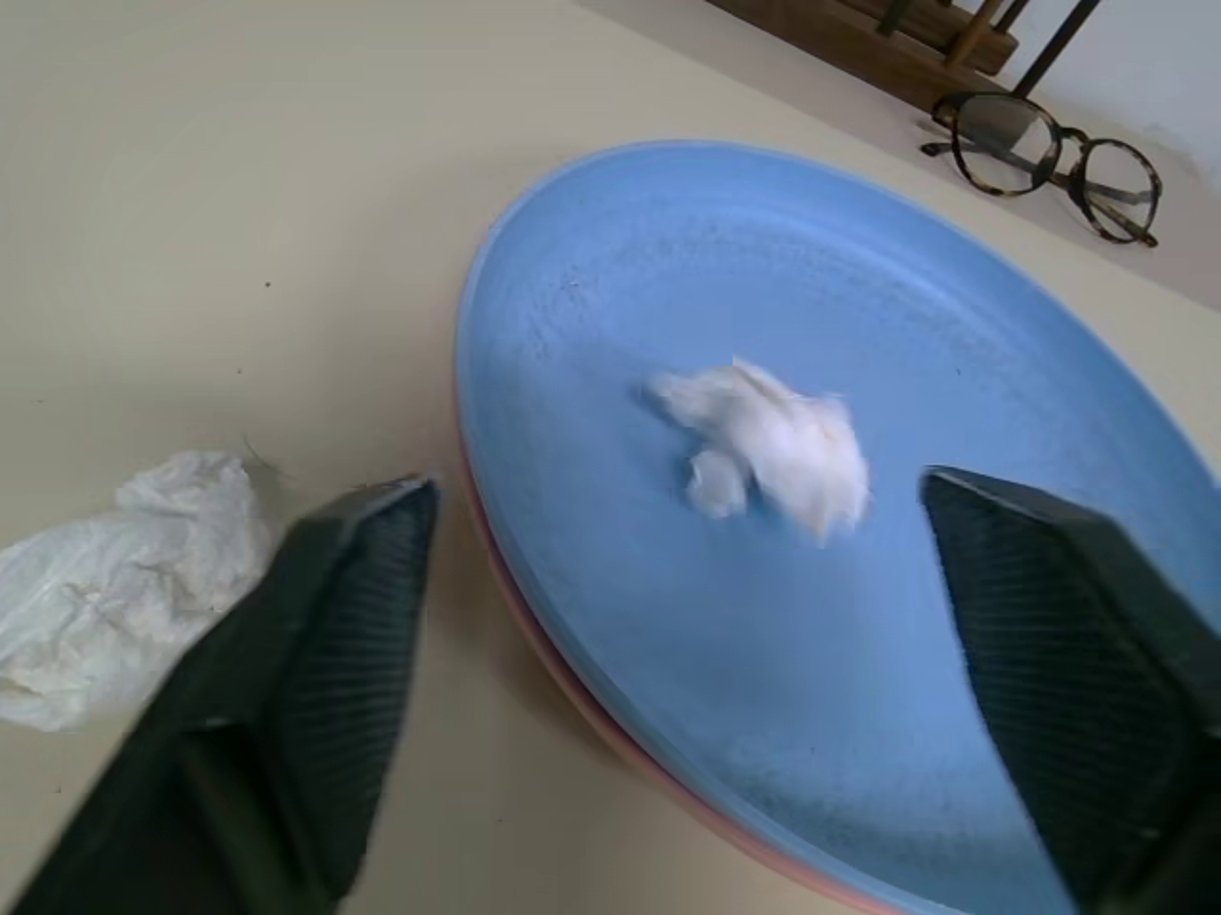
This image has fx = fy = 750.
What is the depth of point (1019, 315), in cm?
23.3
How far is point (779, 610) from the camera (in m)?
0.152
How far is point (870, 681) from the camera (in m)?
0.147
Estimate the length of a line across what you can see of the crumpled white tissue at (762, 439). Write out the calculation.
Real size ~ 4.3 cm
Opposite edges: (733, 361), (794, 523)
Size in pixels = sqrt((794 - 733)**2 + (523 - 361)**2) = 173 px
